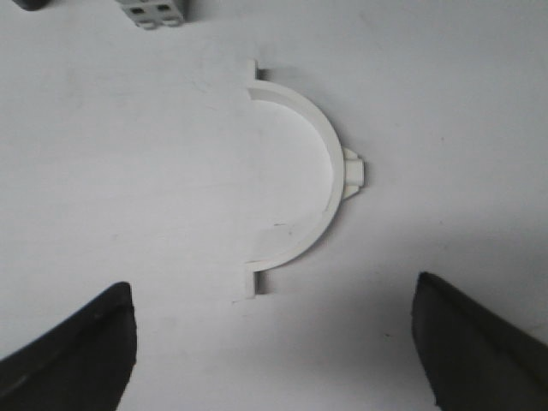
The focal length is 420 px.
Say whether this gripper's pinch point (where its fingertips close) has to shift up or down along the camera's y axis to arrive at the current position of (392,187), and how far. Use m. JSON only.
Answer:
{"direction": "up", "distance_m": 0.037}

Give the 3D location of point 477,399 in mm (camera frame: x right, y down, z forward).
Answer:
(41, 41, 85)

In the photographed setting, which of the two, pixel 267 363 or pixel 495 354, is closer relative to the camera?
pixel 495 354

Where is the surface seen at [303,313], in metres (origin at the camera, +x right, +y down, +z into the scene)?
(0.020, 0.074, 0.265)

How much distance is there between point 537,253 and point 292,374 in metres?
0.167

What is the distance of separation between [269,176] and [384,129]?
8.2 centimetres

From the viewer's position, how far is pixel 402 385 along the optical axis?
25.5cm

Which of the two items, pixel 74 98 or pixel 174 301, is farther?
pixel 74 98

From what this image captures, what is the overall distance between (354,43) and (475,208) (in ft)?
0.441

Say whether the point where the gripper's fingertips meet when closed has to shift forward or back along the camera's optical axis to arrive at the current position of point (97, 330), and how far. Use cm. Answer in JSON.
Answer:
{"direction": "back", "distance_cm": 2.5}

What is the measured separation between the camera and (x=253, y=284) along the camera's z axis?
0.269 meters

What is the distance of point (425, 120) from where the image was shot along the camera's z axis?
0.907ft

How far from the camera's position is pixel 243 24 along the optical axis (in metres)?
0.296

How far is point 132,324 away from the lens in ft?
0.359

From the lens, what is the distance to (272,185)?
278 mm

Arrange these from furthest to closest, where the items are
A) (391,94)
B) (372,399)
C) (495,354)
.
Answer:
(391,94)
(372,399)
(495,354)

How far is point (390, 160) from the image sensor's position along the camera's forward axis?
0.901 ft

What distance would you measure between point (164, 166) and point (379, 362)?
0.609ft

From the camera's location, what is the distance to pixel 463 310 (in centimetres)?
9.1

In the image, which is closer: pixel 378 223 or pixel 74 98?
pixel 378 223

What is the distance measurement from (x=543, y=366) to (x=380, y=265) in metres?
0.197

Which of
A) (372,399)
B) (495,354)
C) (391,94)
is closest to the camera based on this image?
(495,354)

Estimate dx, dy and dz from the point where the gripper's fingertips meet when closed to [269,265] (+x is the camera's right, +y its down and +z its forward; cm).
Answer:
(-0.4, 1.3, 15.3)

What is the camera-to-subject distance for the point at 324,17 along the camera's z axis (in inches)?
11.49

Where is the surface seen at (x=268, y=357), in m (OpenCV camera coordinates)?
(-0.002, 0.101, 0.263)

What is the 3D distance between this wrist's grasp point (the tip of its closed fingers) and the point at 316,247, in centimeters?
15.6

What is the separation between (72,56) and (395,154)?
0.235 m
